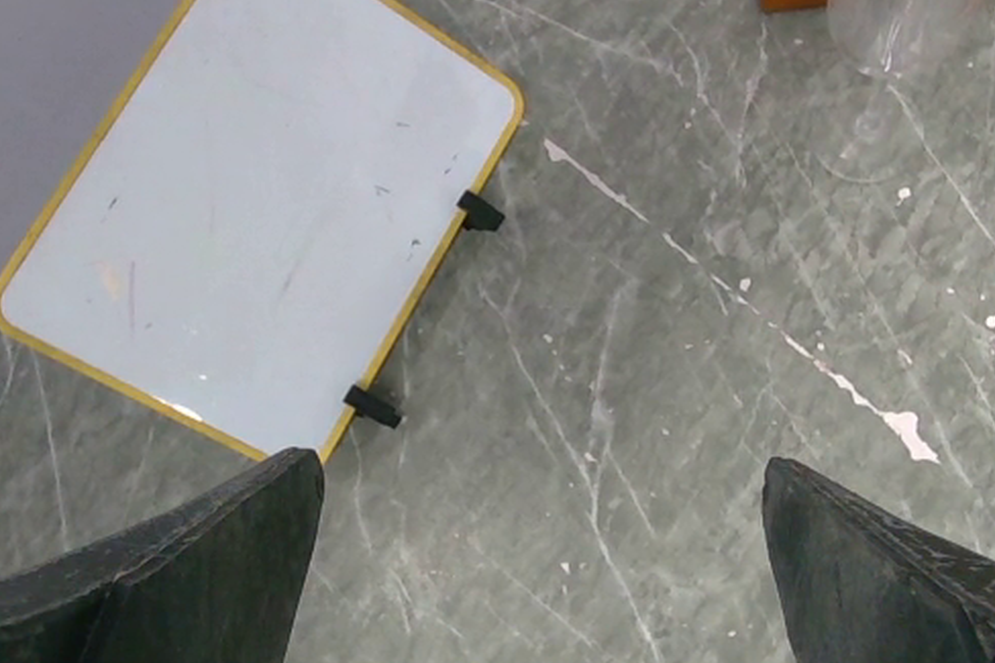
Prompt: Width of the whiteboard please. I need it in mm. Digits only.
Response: 210

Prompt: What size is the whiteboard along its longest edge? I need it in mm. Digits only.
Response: 296

